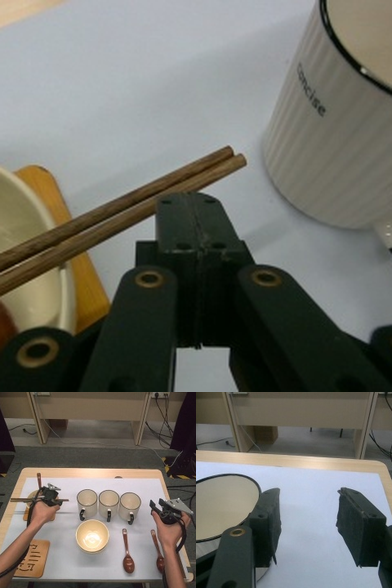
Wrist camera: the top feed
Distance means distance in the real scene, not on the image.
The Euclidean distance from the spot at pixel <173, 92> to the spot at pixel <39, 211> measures 0.15m.
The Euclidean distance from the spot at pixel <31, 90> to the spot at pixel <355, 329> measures 0.23m.
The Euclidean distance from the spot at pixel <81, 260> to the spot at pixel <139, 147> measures 0.07m.
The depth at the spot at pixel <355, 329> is 0.18m.
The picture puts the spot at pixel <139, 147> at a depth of 0.21m.
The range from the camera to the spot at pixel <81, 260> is 0.18m.
